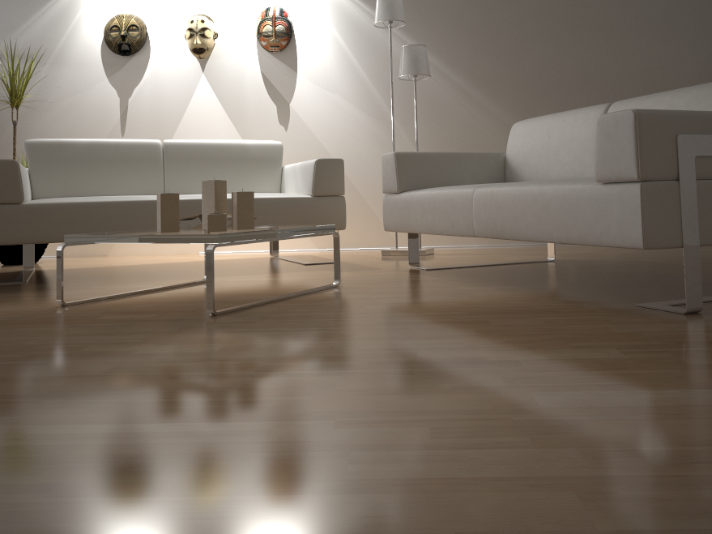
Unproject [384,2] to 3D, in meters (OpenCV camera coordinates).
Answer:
(0.18, -1.65, 4.28)

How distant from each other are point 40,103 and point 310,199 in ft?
8.41

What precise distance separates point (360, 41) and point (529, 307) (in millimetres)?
3228

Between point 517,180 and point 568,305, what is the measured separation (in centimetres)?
136

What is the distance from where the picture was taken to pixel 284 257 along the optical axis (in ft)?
14.7

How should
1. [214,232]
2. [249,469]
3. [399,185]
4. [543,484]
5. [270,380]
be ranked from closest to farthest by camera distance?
[543,484] → [249,469] → [270,380] → [214,232] → [399,185]

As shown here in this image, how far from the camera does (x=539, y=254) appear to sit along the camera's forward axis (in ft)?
13.6

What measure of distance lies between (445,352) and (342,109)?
141 inches

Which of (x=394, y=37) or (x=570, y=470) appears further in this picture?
(x=394, y=37)

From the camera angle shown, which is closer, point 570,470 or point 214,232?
point 570,470

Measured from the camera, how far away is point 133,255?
512 cm

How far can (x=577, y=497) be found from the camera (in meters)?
0.85

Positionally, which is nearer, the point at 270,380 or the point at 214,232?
the point at 270,380

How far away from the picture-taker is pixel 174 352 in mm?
1715

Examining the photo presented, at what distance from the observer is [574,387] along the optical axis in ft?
4.26

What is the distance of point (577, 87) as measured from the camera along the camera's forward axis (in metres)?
4.84

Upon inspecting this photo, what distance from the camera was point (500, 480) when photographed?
905 mm

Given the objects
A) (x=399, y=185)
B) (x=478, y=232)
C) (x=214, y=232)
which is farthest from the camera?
(x=399, y=185)

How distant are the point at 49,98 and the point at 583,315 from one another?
4.39 meters

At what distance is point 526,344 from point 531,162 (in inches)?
74.1

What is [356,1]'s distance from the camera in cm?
487

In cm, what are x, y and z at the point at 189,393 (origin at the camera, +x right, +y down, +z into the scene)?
(-30, 23, 135)

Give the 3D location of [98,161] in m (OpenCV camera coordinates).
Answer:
(-1.45, -0.59, 3.97)
